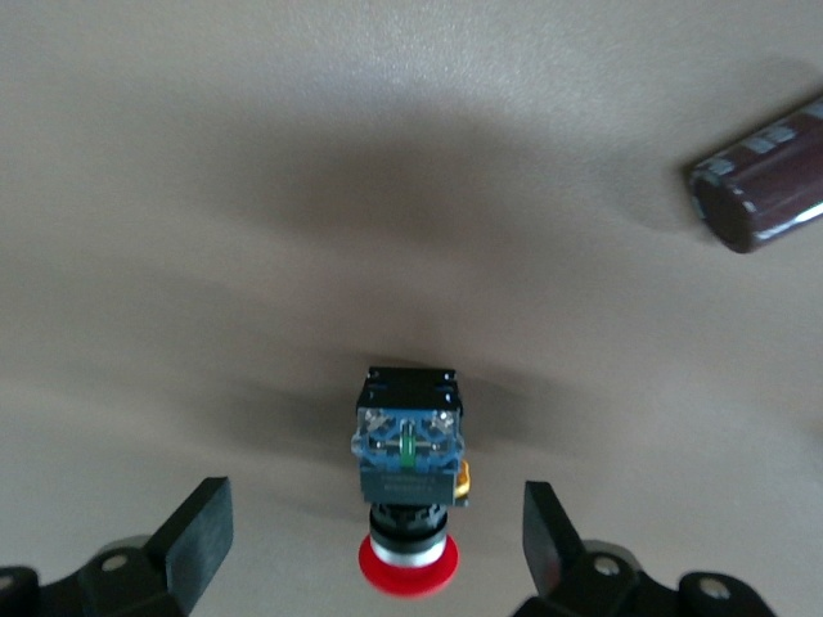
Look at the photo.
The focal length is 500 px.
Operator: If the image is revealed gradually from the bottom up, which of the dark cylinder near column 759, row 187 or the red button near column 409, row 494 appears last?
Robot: the dark cylinder
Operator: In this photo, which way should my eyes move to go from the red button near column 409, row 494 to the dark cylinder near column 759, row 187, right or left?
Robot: right
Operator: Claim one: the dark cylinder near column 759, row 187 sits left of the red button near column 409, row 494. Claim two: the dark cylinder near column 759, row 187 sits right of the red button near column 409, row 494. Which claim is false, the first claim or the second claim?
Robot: the first claim
